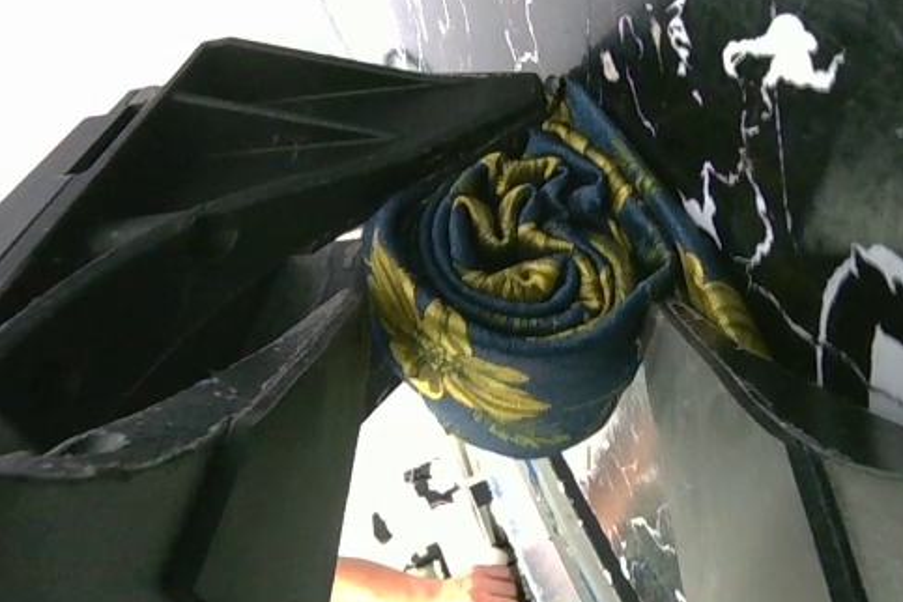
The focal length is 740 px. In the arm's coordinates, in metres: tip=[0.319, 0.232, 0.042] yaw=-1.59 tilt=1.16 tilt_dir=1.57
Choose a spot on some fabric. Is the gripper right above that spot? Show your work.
Fabric: at (516, 273)
Where the gripper would land: (654, 244)
Error right in the picture ~ 0.001 m
Error up in the picture ~ 0.010 m (measured in the arm's xy plane; from this camera angle, the point appears below the landing spot)
Picture right, in the arm's axes = (cos(yaw), sin(yaw)) = (cos(-1.59), sin(-1.59)) = (-0.019, -1.000)
Picture up, in the arm's axes = (-sin(yaw), cos(yaw)) = (1.000, -0.019)
Move = error right * picture right + error up * picture up = 0.001 * (-0.019, -1.000) + 0.010 * (1.000, -0.019) = (0.010, -0.001) m
New position = tip + move = (0.319, 0.232) + (0.010, -0.001) = (0.329, 0.231) m
Length of the move = sqrt(0.010**2 + (-0.001)**2) = 0.010 m
Lined up (within 0.02 m)? 0.010 < 0.02, so yes
